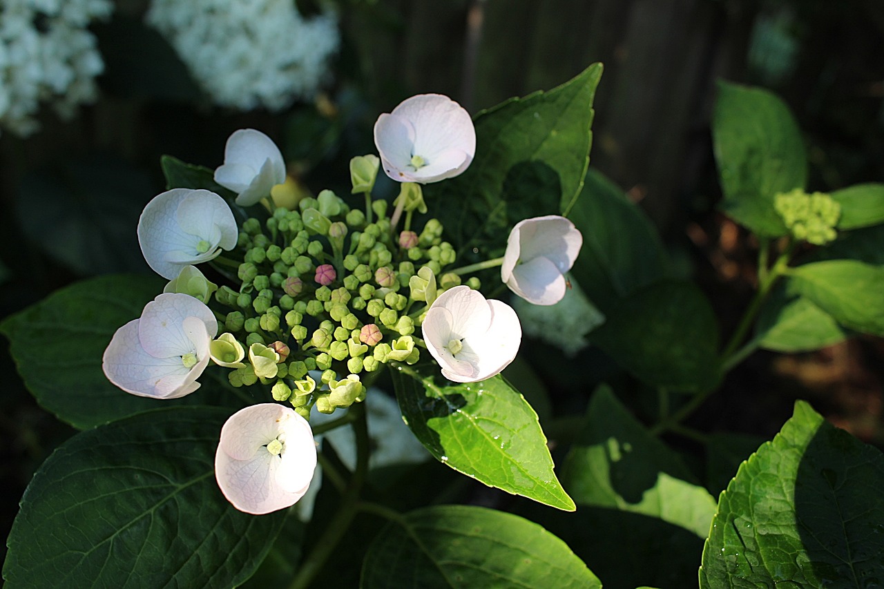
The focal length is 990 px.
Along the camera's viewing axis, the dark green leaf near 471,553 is 27.2 centimeters out.
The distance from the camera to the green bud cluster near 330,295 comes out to 24.3 centimeters.
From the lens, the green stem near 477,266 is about 26.1 centimeters away.
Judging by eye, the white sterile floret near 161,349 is 22.5 centimeters from the camera.
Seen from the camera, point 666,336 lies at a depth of 33.0 centimeters.
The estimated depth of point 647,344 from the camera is 33.0 centimeters.
